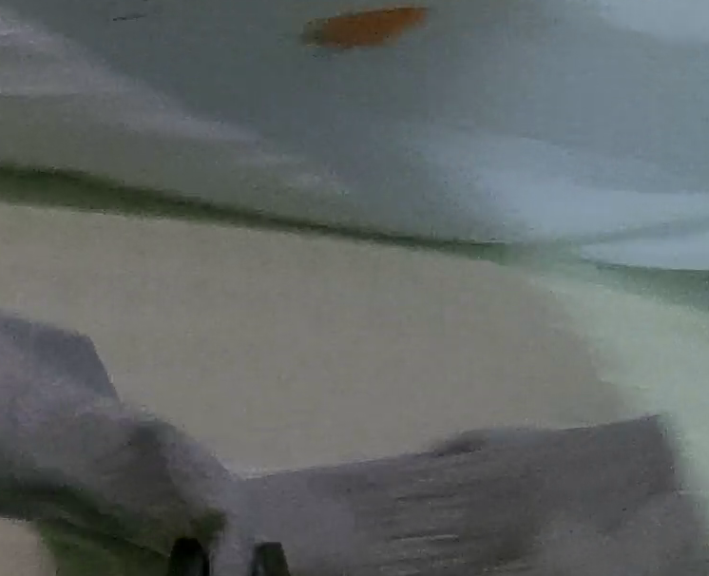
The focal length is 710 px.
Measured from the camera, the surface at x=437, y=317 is 461 millimetres away.
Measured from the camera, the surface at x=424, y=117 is 447 millimetres away.
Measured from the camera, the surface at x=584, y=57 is 424 millimetres away.
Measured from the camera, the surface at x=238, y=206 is 467 millimetres away.
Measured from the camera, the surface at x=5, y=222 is 405 millimetres away.
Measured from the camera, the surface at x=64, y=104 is 389 millimetres away.
